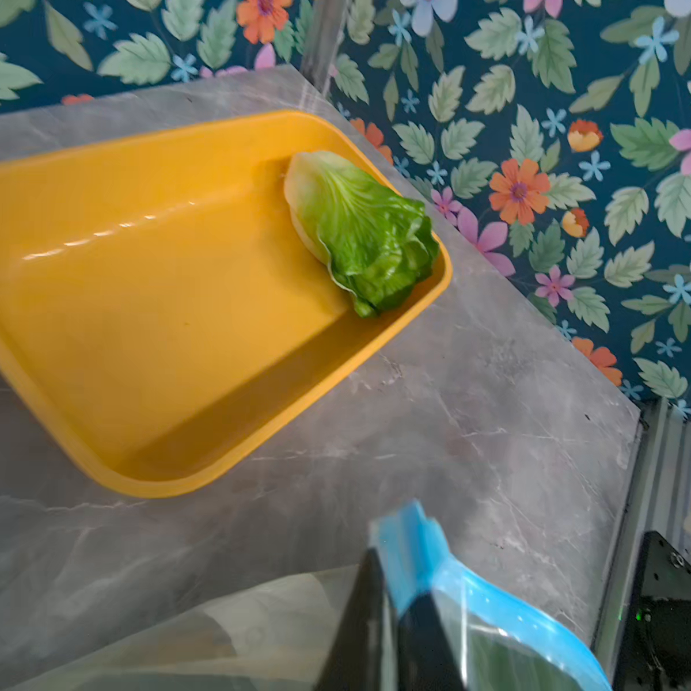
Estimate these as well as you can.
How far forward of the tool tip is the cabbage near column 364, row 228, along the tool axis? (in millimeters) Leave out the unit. 298
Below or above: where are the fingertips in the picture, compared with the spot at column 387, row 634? above
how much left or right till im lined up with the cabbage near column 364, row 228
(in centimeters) 3.0 left
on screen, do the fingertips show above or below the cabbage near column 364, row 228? below
